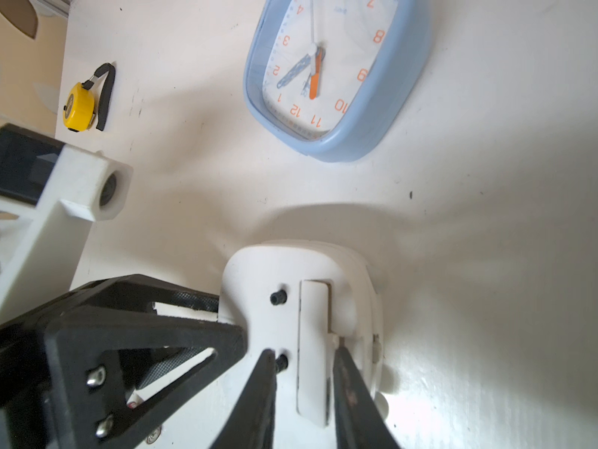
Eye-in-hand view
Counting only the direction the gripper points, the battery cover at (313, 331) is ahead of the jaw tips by 0.8 in.
